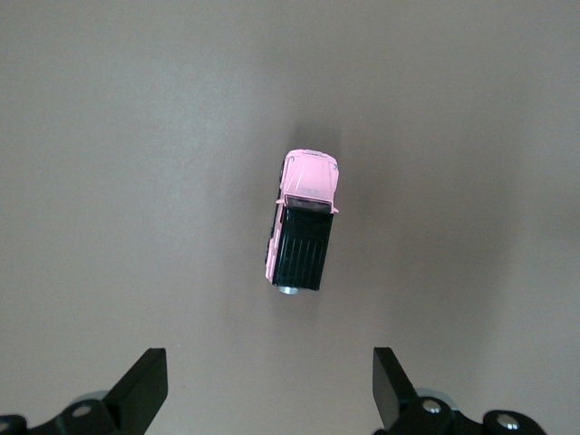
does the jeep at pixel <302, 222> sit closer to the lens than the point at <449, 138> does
yes
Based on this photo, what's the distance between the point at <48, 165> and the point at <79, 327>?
~15.6 centimeters
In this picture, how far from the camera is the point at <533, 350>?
40.3 centimeters or so.
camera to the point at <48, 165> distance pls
It's roughly 31.1 centimeters from the lens.
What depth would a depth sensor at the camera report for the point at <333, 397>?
Roughly 38.2 centimeters.
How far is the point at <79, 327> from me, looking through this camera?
Looks like 33.8 centimeters.
